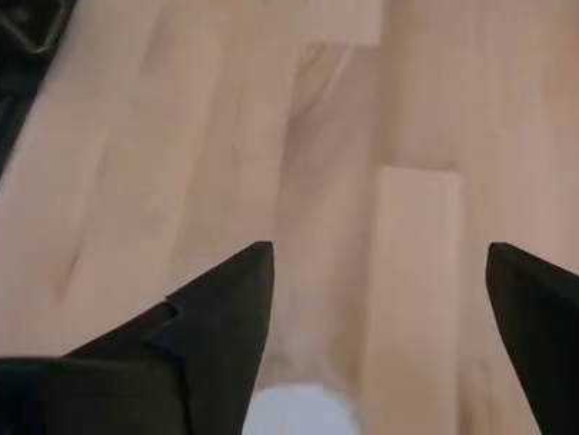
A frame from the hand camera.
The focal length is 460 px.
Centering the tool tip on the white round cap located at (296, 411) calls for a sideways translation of 31 millimetres to the left.
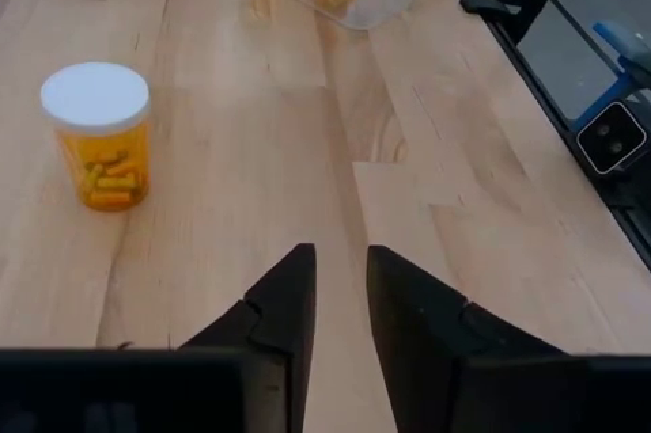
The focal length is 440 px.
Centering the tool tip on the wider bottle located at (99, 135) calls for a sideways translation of 102 millimetres to the left.
